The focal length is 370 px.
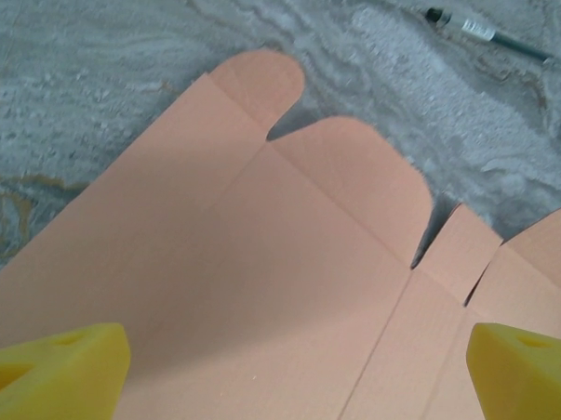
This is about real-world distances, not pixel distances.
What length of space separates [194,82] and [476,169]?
176mm

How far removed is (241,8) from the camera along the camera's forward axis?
19.2cm

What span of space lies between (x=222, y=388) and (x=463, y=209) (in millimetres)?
156

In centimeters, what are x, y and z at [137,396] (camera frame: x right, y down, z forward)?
(-5.4, 7.0, 13.9)

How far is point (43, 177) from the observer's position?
144 millimetres

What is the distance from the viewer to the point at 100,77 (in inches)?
6.29

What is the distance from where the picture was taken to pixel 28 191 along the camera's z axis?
0.141 metres

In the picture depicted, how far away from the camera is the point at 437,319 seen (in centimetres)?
19.0

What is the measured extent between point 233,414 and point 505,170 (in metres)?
0.217

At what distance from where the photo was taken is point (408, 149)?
21.0cm

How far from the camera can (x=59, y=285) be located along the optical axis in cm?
13.8

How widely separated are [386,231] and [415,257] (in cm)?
2.4

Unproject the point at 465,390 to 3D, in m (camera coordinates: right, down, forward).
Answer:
(0.097, 0.095, 0.187)

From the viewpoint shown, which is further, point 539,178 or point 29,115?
point 539,178

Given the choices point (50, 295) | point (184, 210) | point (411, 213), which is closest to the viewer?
point (50, 295)

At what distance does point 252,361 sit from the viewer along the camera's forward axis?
15.5cm

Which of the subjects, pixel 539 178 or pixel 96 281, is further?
pixel 539 178
